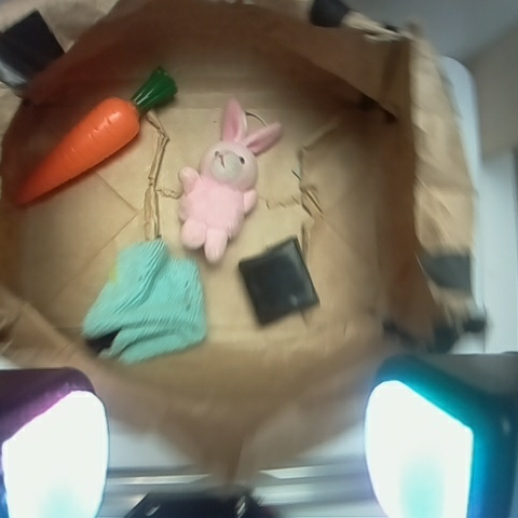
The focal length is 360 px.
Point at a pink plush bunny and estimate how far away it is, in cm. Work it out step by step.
Location: (220, 193)
Endpoints: (200, 167), (256, 200)
Size in pixels = √((256 − 200)² + (200 − 167)²) = 65 px
Physical size ≈ 4.2 cm
Distance = focal length × physical size / size in pixels = 360 × 4.2 / 65 = 23.3 cm
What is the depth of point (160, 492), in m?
0.241
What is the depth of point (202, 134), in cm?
24.9
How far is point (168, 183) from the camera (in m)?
0.247
